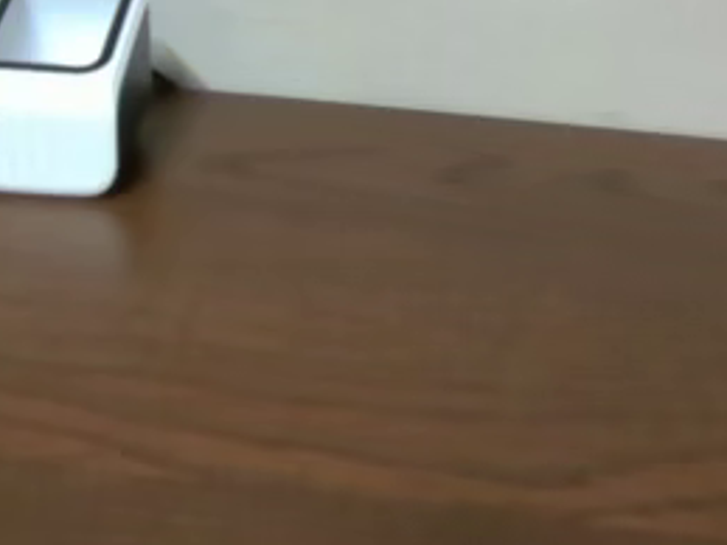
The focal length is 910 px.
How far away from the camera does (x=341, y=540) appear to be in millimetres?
308

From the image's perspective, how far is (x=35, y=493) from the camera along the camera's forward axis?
0.32 meters

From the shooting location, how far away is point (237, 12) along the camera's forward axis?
59.4 cm

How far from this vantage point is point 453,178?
1.751ft

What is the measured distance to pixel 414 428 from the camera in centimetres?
35.6

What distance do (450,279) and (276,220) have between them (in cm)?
10.1

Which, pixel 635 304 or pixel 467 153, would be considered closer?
pixel 635 304

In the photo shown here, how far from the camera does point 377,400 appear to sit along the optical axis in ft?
1.21

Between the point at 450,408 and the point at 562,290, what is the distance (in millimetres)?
108

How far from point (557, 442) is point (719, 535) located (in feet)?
0.22

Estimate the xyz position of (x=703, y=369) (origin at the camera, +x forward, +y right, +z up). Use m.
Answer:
(0.396, 0.149, -0.042)

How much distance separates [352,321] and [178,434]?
0.10 m

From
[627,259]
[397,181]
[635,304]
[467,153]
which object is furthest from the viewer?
[467,153]

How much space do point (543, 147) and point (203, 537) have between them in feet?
1.19

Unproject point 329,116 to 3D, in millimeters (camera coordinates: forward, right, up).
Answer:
(598, -22, 103)

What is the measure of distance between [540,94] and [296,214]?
211 mm

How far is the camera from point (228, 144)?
1.827 feet

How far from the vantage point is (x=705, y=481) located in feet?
1.11

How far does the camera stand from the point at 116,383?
0.37 m

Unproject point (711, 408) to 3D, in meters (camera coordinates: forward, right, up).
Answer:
(0.373, 0.143, -0.056)

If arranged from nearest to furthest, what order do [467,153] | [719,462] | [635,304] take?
[719,462], [635,304], [467,153]

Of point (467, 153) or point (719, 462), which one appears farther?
point (467, 153)

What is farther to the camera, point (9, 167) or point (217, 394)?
point (9, 167)
